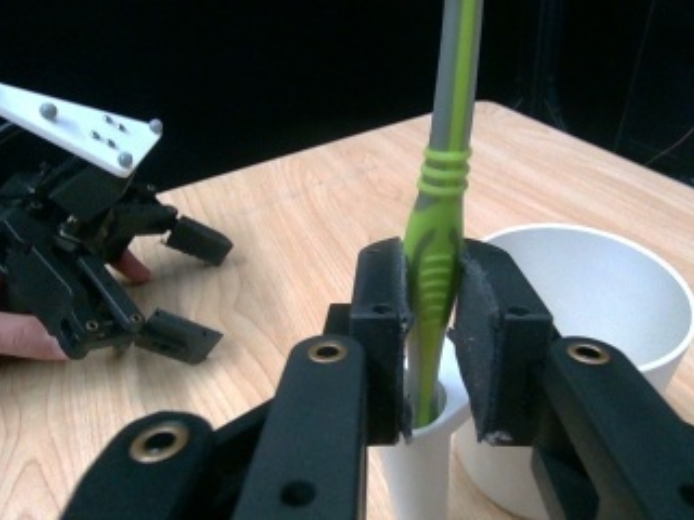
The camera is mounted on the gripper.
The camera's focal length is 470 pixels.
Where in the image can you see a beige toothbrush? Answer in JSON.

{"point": null}

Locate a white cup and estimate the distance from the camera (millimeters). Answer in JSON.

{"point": [621, 304], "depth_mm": 173}

